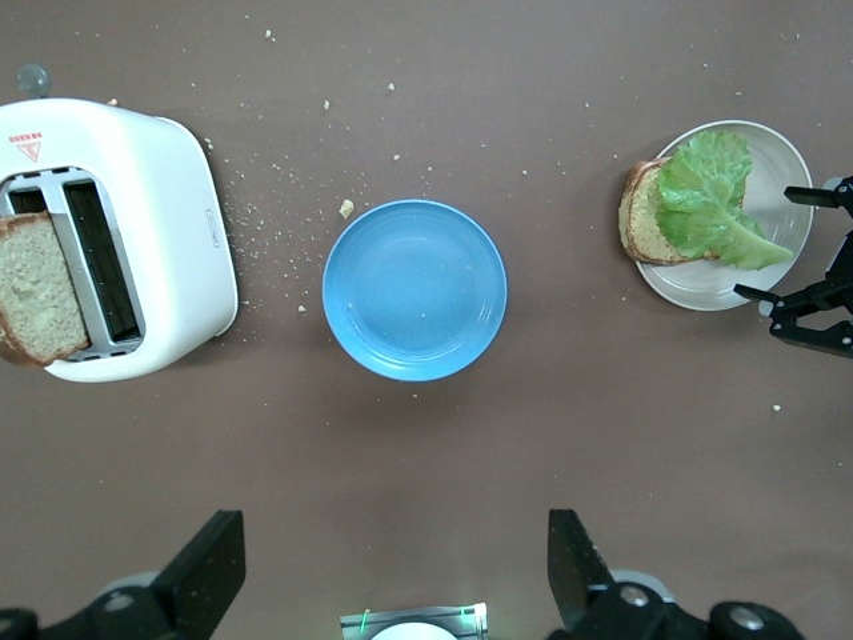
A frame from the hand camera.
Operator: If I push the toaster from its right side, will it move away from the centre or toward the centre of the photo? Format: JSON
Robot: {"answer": "away from the centre"}
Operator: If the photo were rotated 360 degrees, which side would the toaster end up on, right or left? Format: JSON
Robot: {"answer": "left"}
